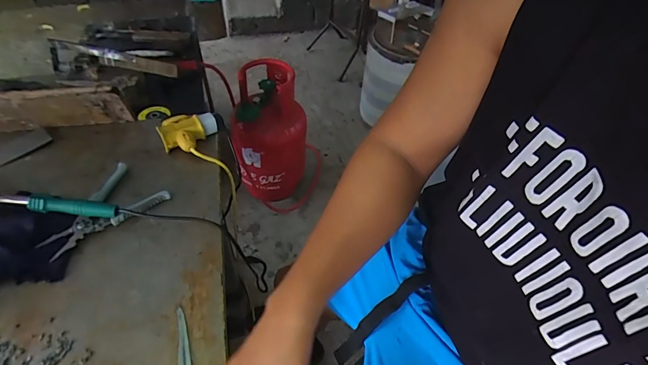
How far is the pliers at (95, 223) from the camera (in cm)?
61.7
